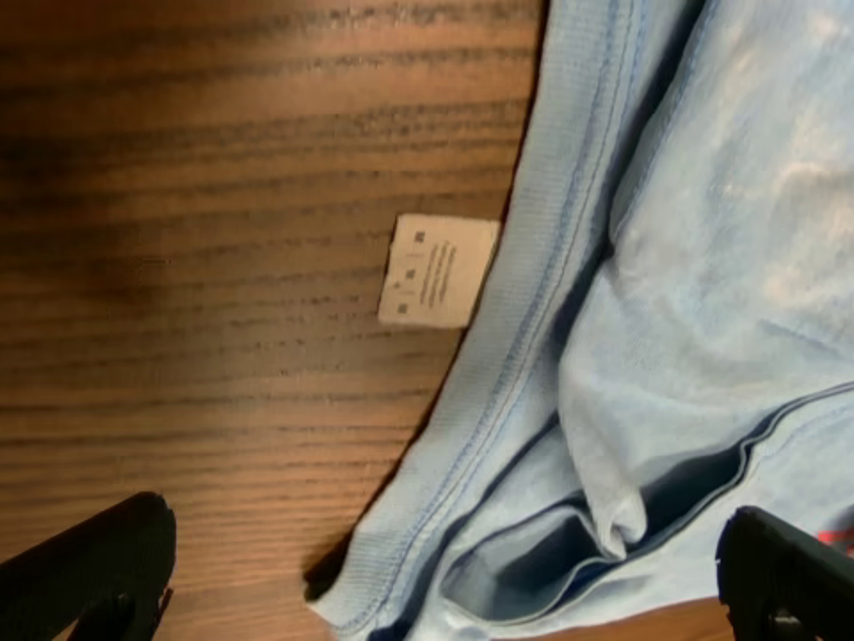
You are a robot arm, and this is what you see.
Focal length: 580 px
the label located at (442, 248) separation from fingertips ... 0.06 m
